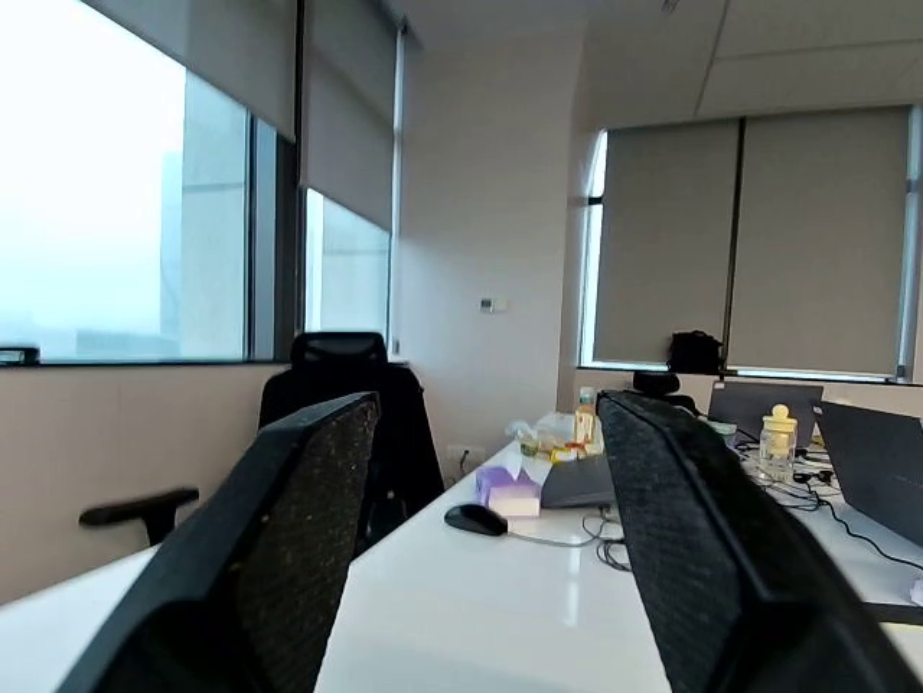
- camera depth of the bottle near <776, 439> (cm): 105.7
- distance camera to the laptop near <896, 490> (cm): 72.3
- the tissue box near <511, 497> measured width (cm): 7.7
